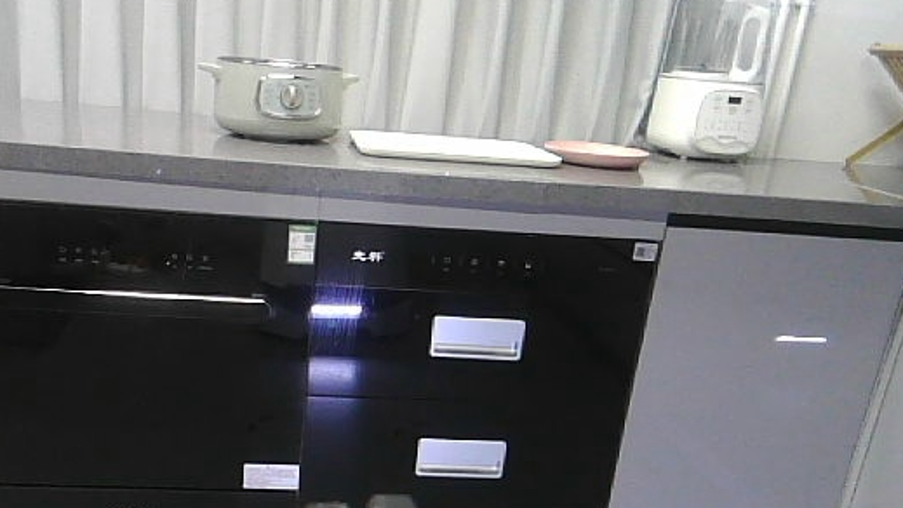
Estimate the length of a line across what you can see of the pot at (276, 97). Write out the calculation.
Physical size ~ 13.7 cm
Edges: (273, 138), (279, 59)
Apparent size = sqrt((279 - 273)**2 + (138 - 59)**2) = 79 px
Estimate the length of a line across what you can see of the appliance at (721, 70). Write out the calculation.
Physical size ~ 21.9 cm
Edges: (662, 62), (765, 77)
Apparent size = sqrt((765 - 662)**2 + (77 - 62)**2) = 104 px
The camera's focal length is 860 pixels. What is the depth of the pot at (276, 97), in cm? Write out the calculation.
Distance = focal length * physical size / apparent size = 860 * 13.7 / 79 = 149.1 cm
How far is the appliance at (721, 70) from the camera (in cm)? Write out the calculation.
Distance = focal length * physical size / apparent size = 860 * 21.9 / 104 = 181.1 cm
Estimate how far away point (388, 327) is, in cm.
149.5
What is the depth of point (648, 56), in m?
1.98
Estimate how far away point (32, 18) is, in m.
1.87
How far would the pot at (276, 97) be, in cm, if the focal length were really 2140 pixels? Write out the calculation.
Distance = focal length * physical size / apparent size = 2140 * 13.7 / 79 = 371.1 cm
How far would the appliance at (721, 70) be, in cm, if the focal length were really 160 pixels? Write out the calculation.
Distance = focal length * physical size / apparent size = 160 * 21.9 / 104 = 33.7 cm
